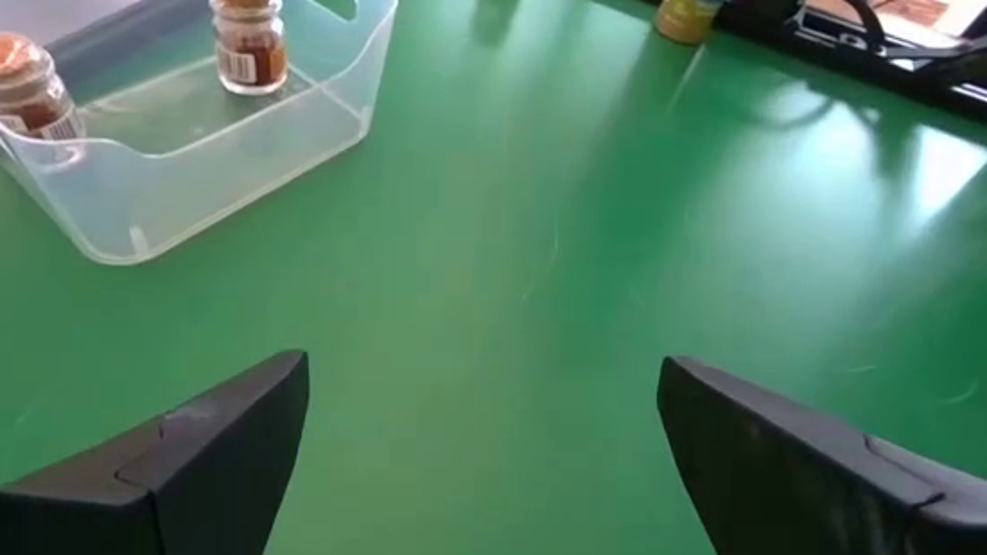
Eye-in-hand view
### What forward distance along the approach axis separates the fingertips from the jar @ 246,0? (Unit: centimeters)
25.1

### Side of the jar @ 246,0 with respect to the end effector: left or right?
left

